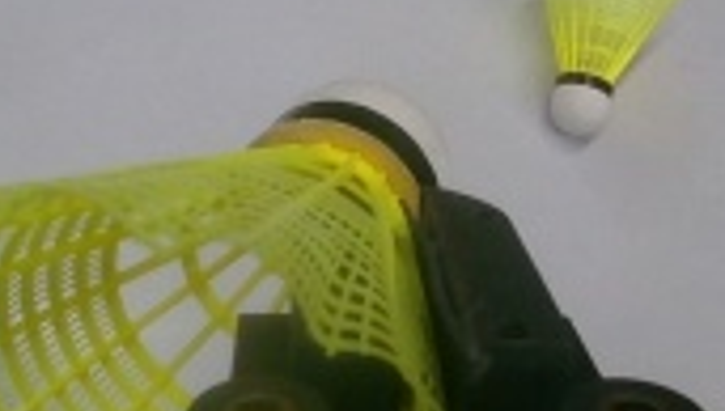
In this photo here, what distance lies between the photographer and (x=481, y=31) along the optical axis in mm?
446

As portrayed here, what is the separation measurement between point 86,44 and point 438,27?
0.539ft

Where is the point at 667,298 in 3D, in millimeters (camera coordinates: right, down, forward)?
(133, 41, 412)

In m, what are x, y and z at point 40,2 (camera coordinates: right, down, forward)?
(-0.135, -0.085, 0.375)

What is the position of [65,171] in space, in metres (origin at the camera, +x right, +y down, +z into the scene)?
(-0.115, -0.013, 0.348)

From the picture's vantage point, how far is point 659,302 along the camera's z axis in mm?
409

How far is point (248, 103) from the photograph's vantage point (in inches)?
15.20

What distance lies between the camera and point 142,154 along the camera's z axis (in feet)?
1.181

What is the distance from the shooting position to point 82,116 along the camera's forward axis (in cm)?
35.8

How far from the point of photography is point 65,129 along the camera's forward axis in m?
0.354

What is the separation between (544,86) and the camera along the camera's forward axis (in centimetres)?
44.3

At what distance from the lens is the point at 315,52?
16.10 inches

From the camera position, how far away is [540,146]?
42.6 centimetres
